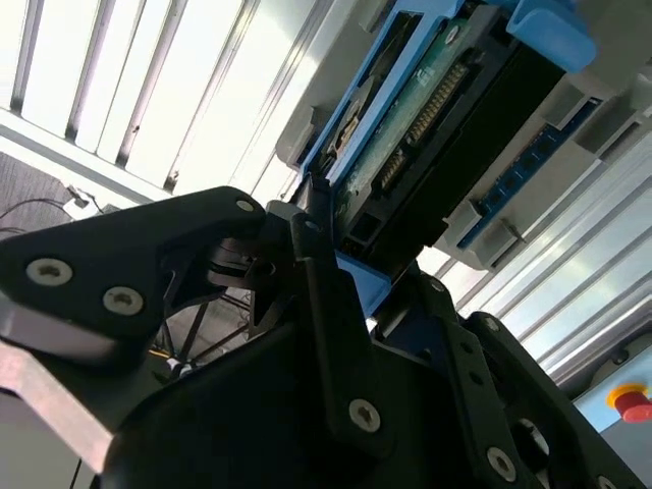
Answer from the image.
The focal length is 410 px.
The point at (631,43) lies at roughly 135 mm from the camera.
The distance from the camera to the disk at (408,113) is 121 mm.
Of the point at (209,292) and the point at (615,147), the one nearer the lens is the point at (209,292).
